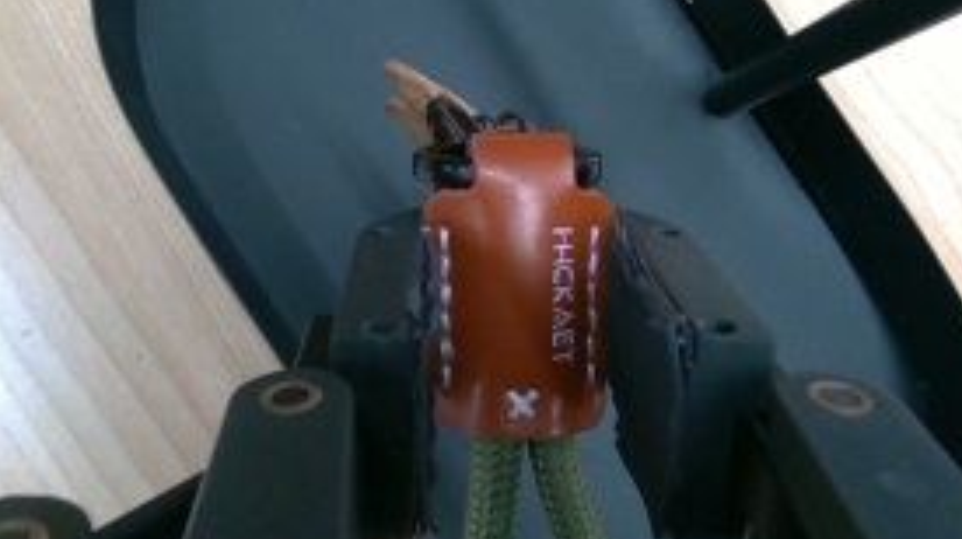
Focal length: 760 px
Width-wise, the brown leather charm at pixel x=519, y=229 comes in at 1.9 centimeters.
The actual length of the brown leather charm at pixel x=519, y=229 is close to 3.3 centimeters.
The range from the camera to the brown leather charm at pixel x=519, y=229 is 8.0 centimeters.
